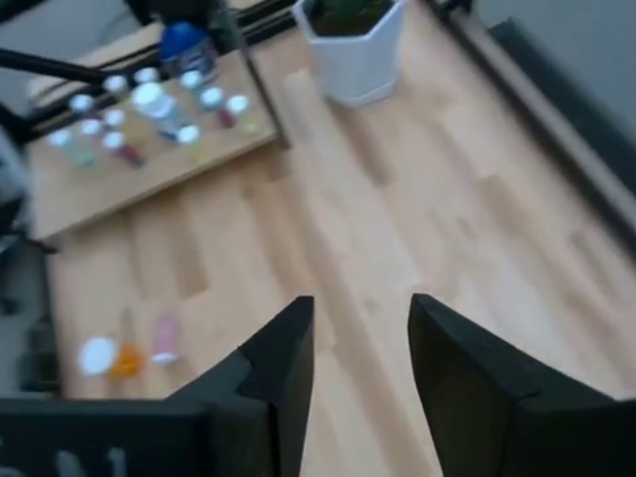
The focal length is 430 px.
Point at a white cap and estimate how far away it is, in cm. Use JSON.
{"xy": [97, 357], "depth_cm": 51.1}
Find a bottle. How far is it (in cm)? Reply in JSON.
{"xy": [80, 154], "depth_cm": 66.7}
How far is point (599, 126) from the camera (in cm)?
88.6
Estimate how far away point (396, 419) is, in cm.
48.3
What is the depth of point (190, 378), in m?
0.55
